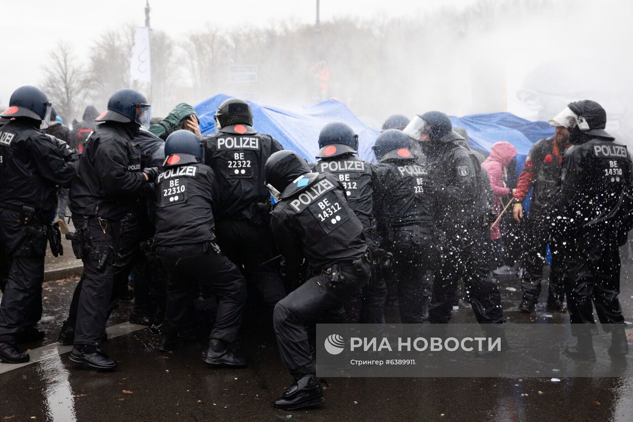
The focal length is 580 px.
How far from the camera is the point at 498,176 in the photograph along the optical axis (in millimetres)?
7190

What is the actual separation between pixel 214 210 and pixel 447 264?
2.08 m

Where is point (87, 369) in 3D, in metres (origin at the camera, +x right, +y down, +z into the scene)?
(-1.69, 1.17, 4.26)

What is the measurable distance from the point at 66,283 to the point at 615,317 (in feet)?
19.5

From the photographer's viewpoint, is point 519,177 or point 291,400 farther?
point 519,177

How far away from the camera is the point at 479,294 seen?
4.82 m

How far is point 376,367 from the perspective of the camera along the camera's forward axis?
441cm

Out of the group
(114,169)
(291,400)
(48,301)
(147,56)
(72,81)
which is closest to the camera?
(291,400)

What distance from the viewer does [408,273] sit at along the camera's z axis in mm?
4910

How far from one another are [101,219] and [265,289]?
4.53ft

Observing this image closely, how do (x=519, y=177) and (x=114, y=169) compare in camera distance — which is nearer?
(x=114, y=169)

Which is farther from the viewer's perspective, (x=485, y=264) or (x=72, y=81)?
(x=72, y=81)

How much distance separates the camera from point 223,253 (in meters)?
4.64

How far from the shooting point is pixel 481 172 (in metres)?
5.47

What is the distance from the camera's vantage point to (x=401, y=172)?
4.92 m

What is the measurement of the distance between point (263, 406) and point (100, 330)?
4.91 ft

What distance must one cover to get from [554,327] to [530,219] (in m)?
1.37

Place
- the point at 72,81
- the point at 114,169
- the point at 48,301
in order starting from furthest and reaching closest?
the point at 72,81 > the point at 48,301 > the point at 114,169

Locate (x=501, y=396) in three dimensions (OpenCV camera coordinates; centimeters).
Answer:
(123, 124, 386)

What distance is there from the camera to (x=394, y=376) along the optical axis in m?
4.22

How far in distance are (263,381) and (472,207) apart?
7.40 feet

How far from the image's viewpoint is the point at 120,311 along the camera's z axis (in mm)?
5919

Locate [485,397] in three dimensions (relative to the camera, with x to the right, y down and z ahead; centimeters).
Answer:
(112, 124, 384)
